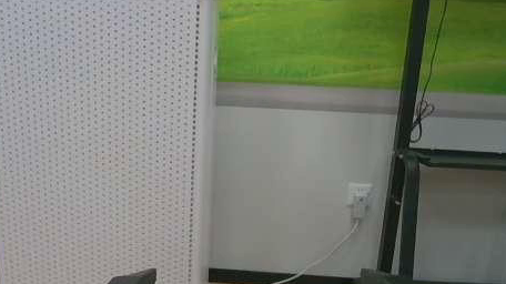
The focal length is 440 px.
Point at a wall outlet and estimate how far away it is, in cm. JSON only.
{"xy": [357, 192], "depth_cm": 160.1}
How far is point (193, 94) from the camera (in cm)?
104.2
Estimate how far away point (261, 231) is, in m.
1.668
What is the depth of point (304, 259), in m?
1.684
